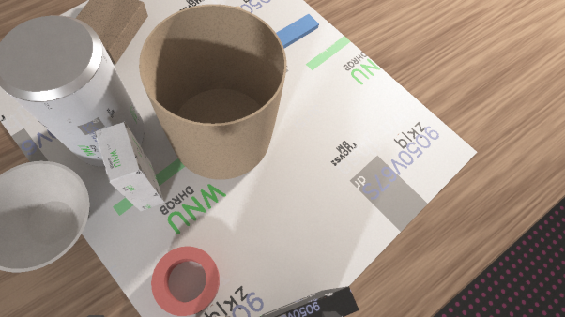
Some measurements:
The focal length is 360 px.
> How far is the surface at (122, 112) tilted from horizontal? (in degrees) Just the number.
90
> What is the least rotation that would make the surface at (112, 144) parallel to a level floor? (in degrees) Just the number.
0
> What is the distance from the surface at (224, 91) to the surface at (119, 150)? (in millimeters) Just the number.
141
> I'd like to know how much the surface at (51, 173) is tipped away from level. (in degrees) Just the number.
58
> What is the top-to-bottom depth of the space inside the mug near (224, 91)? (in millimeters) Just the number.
107
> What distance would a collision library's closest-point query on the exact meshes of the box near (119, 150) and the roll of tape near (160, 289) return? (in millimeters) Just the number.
45
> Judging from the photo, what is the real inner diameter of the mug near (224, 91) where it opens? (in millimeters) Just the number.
95
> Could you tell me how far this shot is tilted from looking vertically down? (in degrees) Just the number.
23
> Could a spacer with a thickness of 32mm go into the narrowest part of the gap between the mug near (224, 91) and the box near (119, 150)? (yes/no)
no
